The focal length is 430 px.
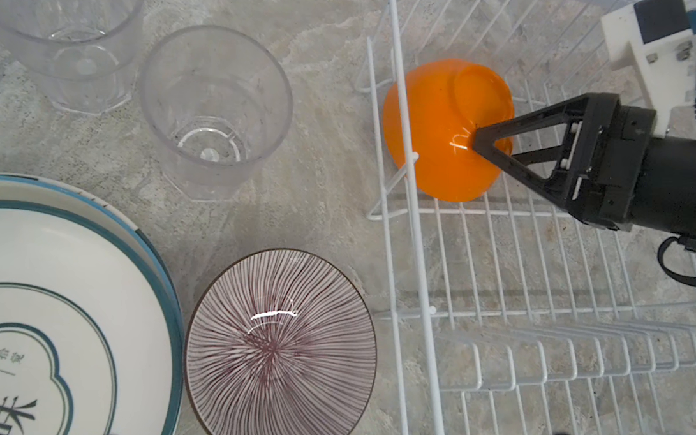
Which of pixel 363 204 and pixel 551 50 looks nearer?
pixel 363 204

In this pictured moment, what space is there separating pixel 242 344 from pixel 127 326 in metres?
0.073

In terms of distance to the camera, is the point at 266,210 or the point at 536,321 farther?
the point at 536,321

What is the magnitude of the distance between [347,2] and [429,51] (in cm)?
9.4

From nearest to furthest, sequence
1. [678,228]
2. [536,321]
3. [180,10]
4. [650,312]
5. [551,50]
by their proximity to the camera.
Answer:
1. [678,228]
2. [180,10]
3. [536,321]
4. [650,312]
5. [551,50]

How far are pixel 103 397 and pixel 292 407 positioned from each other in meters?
0.110

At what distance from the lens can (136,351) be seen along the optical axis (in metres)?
0.236

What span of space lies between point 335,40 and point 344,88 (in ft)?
0.152

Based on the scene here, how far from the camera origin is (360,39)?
403mm

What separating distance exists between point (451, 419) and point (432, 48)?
323 mm

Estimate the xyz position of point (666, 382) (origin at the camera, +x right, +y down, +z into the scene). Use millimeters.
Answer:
(315, 152, 433)

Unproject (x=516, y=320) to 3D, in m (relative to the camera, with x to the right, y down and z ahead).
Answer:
(0.148, 0.085, 0.383)

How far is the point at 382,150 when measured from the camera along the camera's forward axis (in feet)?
1.236

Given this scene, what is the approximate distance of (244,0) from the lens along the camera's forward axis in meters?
0.367

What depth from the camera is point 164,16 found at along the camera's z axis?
0.335m

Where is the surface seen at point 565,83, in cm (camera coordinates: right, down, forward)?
(25.1, -14.5, 49.9)

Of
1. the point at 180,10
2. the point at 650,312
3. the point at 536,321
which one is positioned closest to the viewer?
the point at 180,10

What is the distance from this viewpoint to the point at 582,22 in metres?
0.544

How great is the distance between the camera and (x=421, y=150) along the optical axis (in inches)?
13.17

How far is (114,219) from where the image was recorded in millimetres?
256

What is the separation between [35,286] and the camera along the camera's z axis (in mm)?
229

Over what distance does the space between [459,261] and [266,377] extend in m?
0.189

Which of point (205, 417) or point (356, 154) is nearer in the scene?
point (205, 417)
